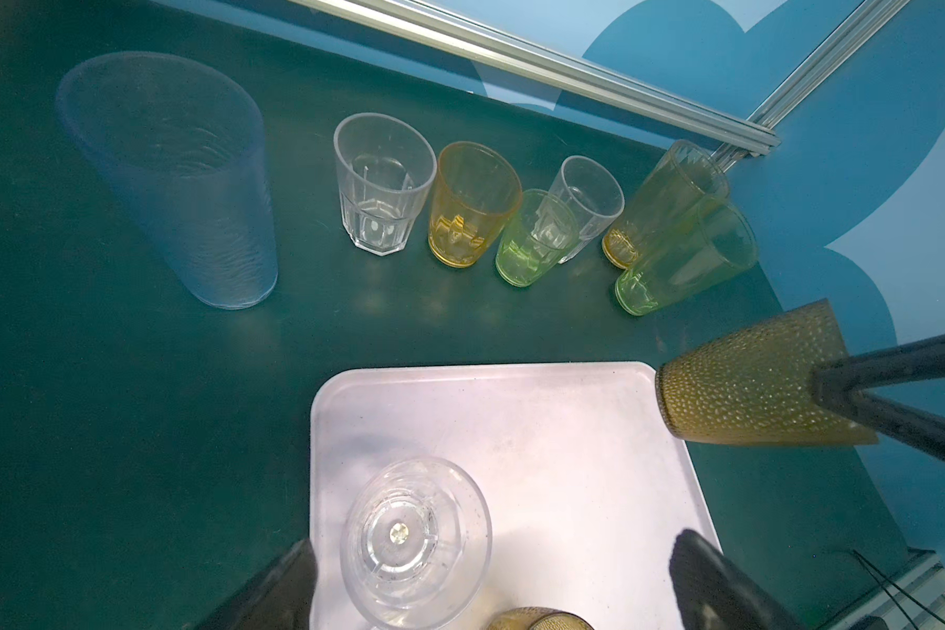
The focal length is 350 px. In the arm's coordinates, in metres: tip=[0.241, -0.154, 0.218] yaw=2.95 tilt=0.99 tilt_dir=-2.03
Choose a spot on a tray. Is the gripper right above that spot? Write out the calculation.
Tray: pixel (557, 436)
Going straight down, the gripper lands at: (385, 543)
Error right in the picture ≈ 0.154 m
Error up in the picture ≈ 0.086 m
Picture right, in the arm's axes = (cos(yaw), sin(yaw)) = (cos(2.95), sin(2.95)) = (-0.982, 0.190)
Picture up, in the arm's axes = (-sin(yaw), cos(yaw)) = (-0.190, -0.982)
Move = error right × picture right + error up × picture up = 0.154 × (-0.982, 0.190) + 0.086 × (-0.190, -0.982) = (-0.168, -0.055) m
Target = tip + move = (0.241, -0.154) + (-0.168, -0.055) = (0.073, -0.209) m
Length of the move = √((-0.168)² + (-0.055)²) = 0.177 m
Lined up (within 0.02 m)? 0.177 ≥ 0.02, so no
